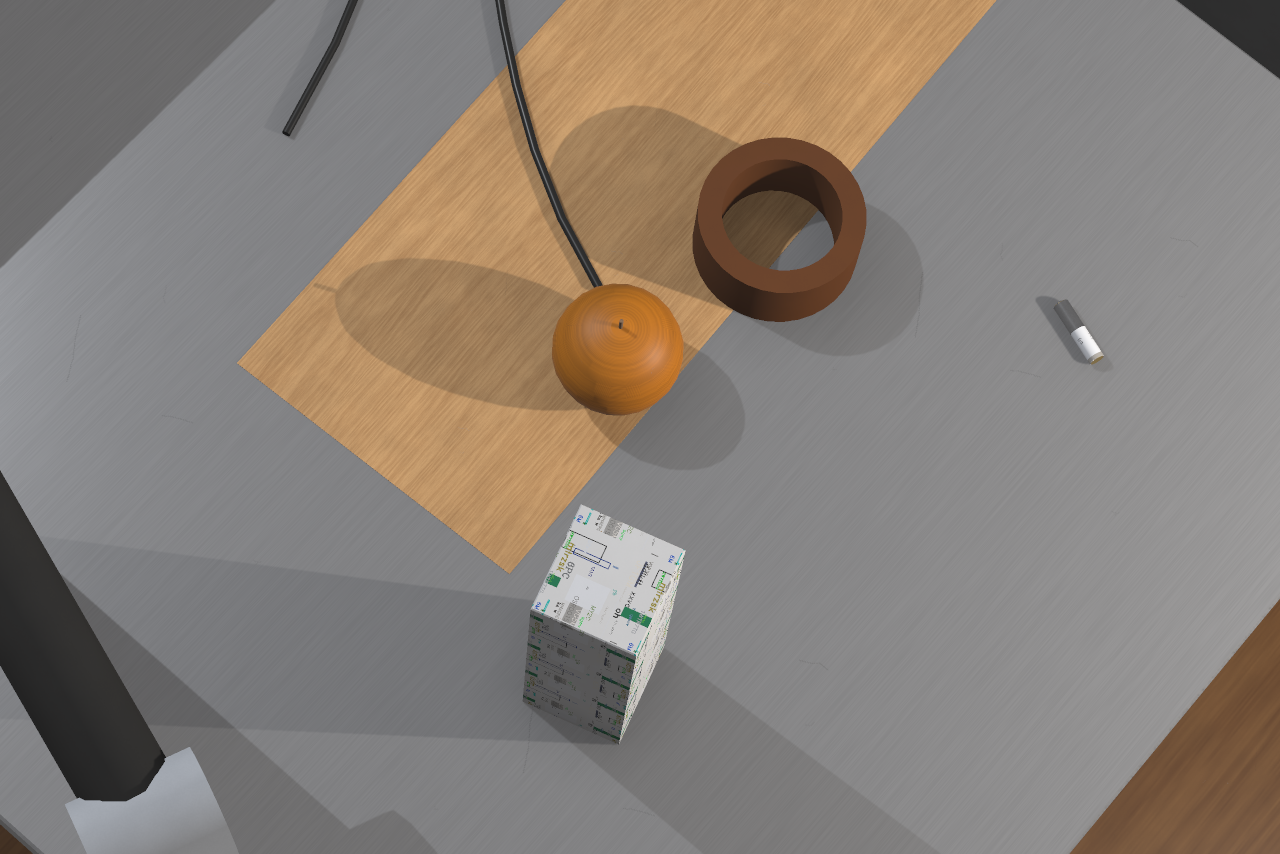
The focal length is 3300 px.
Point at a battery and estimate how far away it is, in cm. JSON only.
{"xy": [1078, 331], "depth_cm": 208.9}
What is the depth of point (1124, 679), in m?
2.02
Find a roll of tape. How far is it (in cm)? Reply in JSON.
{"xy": [797, 178], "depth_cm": 209.8}
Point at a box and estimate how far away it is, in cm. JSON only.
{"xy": [600, 623], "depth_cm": 181.4}
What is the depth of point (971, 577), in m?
2.04
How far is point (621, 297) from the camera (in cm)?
201.3
